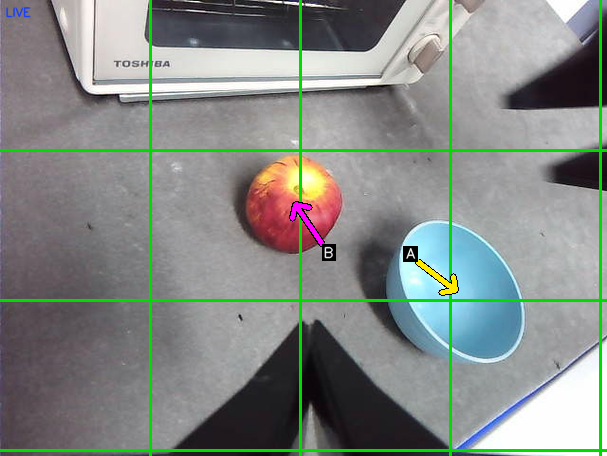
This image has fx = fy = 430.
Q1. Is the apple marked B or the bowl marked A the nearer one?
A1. the apple

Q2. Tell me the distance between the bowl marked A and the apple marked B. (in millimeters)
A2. 188 millimetres

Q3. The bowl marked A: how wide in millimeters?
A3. 120 millimetres

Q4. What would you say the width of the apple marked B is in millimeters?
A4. 78 millimetres

